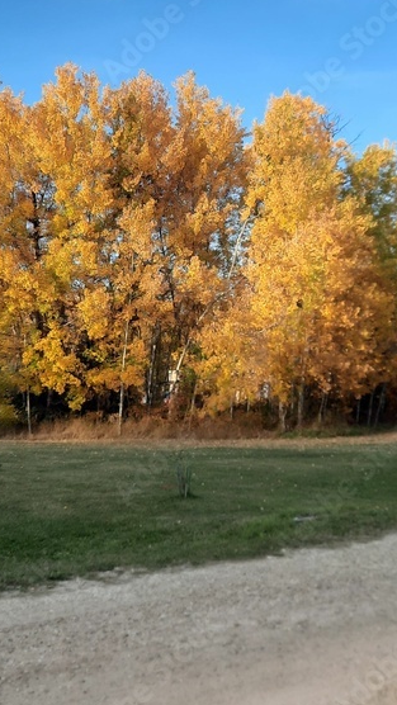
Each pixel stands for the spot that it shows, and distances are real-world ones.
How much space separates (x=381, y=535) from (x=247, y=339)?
1580 cm

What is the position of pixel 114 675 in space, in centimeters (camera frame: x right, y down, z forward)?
(-62, 235, 568)

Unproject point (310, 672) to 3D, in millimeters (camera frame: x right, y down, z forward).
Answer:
(819, 2340, 5730)

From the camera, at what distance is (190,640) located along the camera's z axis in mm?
6364

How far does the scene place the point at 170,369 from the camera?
1176 inches

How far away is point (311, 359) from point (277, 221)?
5378mm

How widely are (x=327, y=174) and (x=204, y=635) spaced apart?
24.1m

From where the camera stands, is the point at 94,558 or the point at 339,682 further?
the point at 94,558

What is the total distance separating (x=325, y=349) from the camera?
26.0 metres

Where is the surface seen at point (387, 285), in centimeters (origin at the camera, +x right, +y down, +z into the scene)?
(749, -269, 2913)

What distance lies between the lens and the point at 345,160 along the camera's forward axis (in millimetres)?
31476

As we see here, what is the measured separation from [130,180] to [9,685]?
24.0 meters

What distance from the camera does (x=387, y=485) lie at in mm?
14929

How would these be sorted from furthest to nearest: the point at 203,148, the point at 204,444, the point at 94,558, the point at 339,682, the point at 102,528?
the point at 203,148, the point at 204,444, the point at 102,528, the point at 94,558, the point at 339,682

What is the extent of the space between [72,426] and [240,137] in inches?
530

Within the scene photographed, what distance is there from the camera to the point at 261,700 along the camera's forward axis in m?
5.27

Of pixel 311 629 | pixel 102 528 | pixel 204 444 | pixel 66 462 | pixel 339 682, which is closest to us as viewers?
pixel 339 682

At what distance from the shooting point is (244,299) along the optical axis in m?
26.4

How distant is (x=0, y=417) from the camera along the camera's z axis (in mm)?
30175

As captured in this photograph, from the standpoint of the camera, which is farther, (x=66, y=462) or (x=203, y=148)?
(x=203, y=148)

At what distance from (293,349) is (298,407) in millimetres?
4327

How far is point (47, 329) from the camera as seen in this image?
28233 millimetres

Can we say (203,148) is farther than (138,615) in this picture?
Yes
